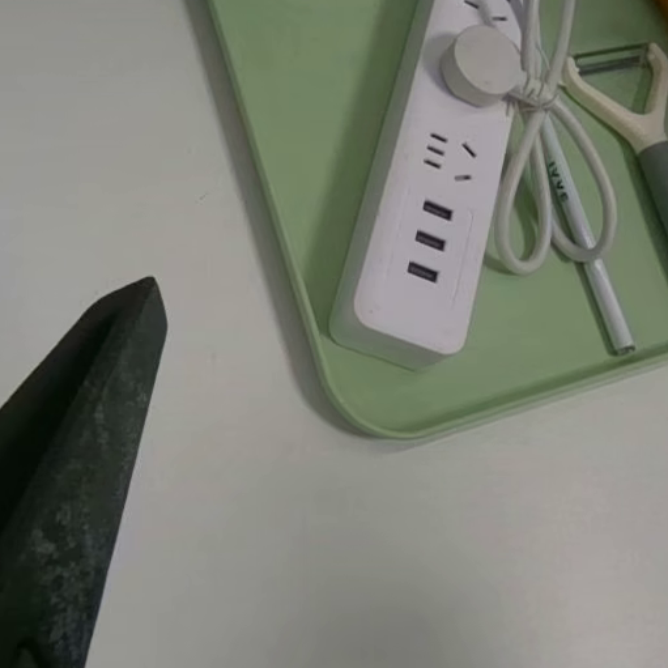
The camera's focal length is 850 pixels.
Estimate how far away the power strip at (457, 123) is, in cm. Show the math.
True span ≈ 5.2 cm
Edge pixels: (389, 105), (508, 137)
Span in pixels = √((508 − 389)² + (137 − 105)²) = 123 px
Distance from the camera = focal length × true span ÷ span in pixels = 850 × 5.2 ÷ 123 = 35.9 cm
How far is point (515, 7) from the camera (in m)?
0.38
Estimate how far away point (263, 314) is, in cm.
33.5
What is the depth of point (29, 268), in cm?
30.4
